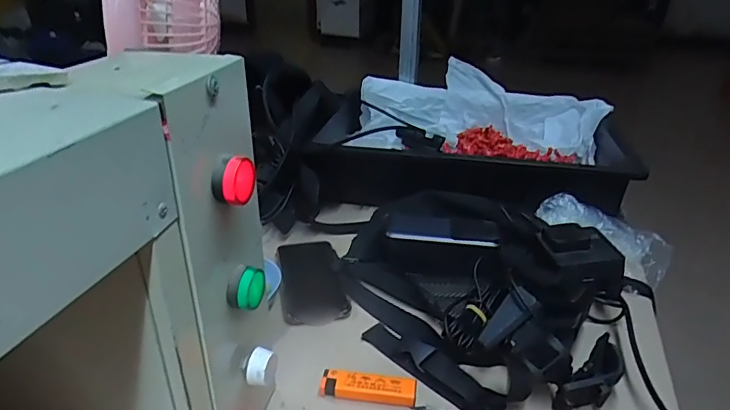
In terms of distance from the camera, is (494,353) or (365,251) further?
(365,251)

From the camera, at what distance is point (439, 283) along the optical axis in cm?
56.9

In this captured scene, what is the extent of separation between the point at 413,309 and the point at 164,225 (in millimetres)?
327

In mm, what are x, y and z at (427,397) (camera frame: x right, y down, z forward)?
(53, 163, 423)

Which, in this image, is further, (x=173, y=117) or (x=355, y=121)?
(x=355, y=121)

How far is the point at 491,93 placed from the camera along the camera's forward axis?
0.888 meters

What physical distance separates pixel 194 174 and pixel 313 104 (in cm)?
43.1

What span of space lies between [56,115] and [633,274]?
0.591m

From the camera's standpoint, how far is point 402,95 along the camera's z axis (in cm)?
93.3

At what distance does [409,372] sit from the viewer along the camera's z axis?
450 mm

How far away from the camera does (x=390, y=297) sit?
1.757ft

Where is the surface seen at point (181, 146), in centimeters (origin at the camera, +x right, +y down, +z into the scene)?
(-9.2, -2.9, 25.1)

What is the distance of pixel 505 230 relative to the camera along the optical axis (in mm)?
602

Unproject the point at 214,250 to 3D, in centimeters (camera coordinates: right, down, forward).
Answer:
(-8.9, 2.7, 29.5)

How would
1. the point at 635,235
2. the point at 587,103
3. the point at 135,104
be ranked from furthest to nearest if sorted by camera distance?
the point at 587,103 > the point at 635,235 > the point at 135,104

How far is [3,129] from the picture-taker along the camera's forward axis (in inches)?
7.66

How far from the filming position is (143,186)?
229 millimetres

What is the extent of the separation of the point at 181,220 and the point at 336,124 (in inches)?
27.08

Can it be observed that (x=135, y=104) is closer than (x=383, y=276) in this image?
Yes

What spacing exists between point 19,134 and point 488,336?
38.1 centimetres

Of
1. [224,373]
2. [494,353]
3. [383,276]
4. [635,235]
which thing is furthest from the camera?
[635,235]

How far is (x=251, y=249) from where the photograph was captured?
0.340 meters

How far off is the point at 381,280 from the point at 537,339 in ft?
0.592
